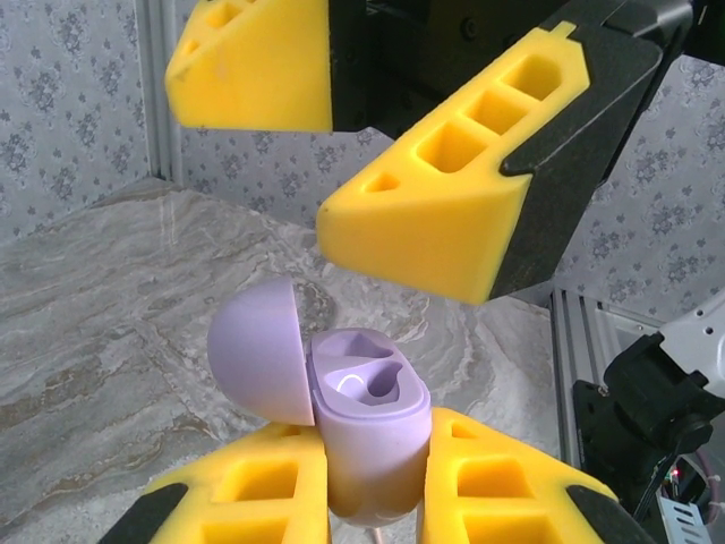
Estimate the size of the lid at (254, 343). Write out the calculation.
Physical size ≈ 2.3 cm
Edges: (245, 290), (267, 420)
Size in the image = √((267 - 245)² + (420 - 290)²) = 132 px
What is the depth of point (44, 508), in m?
0.33
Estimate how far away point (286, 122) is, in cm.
15.4
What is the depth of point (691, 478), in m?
0.48
